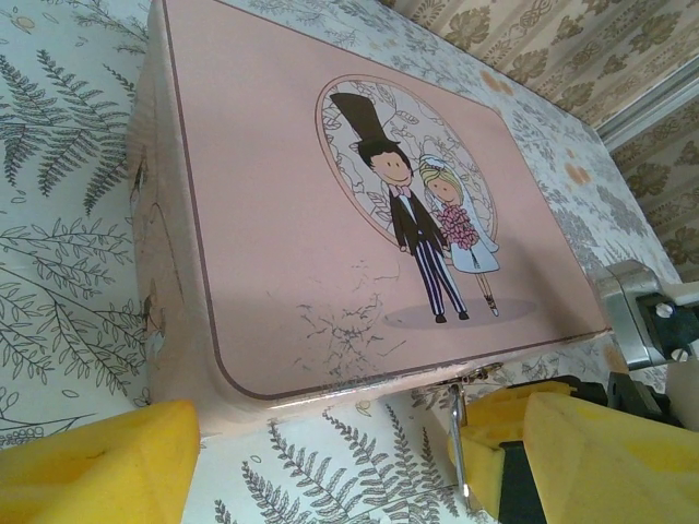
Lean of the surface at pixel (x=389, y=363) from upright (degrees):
88 degrees
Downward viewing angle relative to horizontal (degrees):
45 degrees
